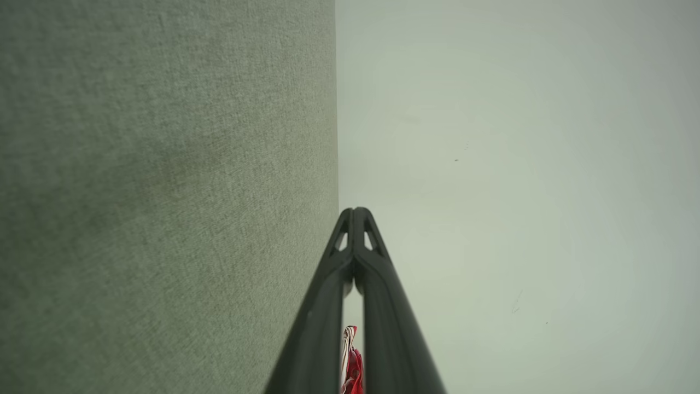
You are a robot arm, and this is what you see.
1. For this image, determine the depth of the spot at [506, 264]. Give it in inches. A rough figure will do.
Approximately 16 inches
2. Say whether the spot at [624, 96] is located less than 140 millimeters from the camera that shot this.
No
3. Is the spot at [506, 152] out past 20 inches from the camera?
No
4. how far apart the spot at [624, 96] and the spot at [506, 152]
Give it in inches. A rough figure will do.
Approximately 7 inches
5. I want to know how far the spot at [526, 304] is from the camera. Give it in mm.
Approximately 432 millimeters
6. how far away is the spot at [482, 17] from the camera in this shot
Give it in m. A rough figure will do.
Approximately 0.34 meters
